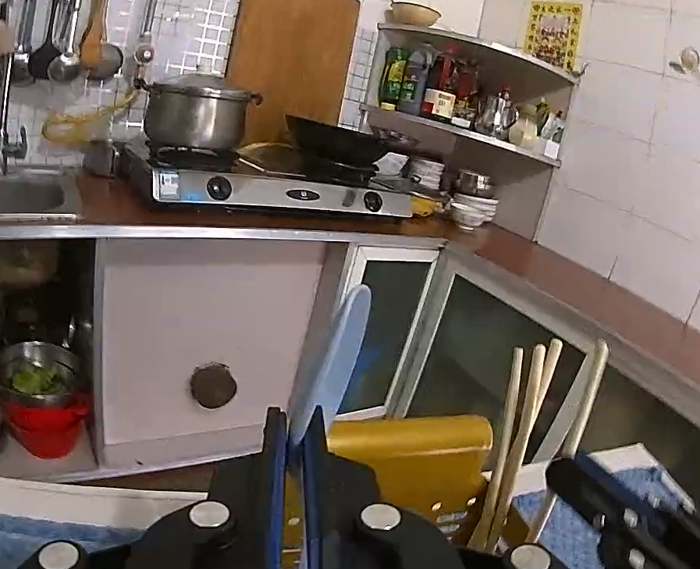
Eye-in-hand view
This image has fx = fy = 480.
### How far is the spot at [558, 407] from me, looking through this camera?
105.4 cm

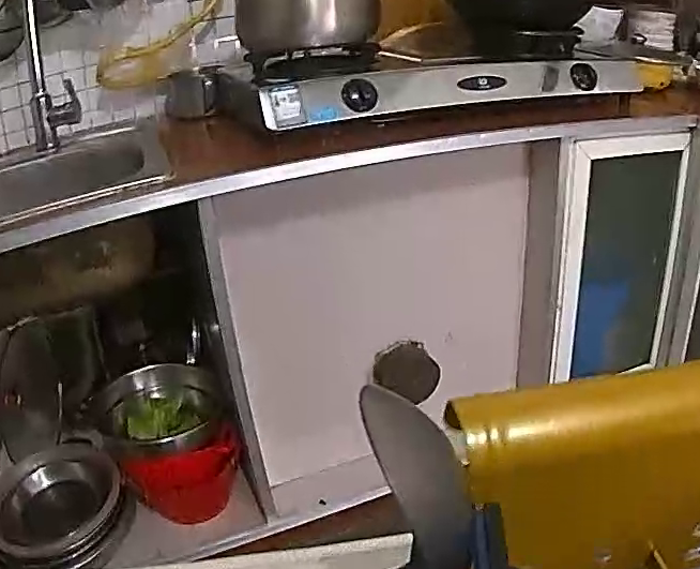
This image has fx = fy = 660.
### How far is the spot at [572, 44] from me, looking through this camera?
116.2 cm

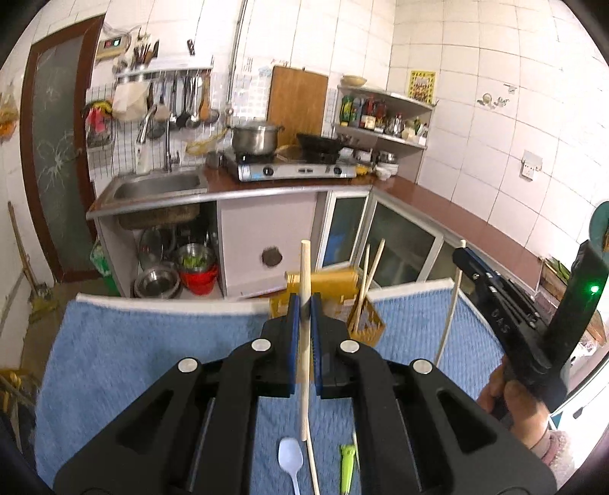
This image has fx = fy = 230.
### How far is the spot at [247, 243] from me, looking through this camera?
121.9 cm

